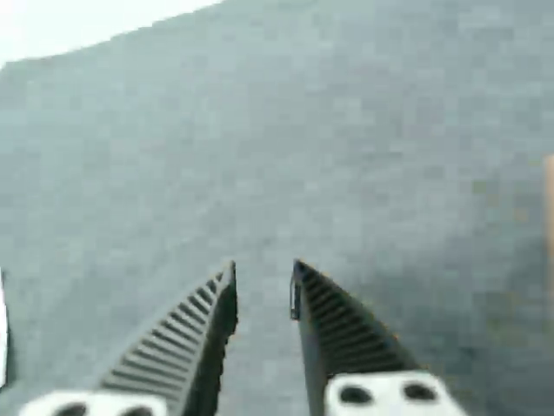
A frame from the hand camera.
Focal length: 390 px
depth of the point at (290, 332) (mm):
199
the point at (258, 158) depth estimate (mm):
258
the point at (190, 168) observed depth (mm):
272
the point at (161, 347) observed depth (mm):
86
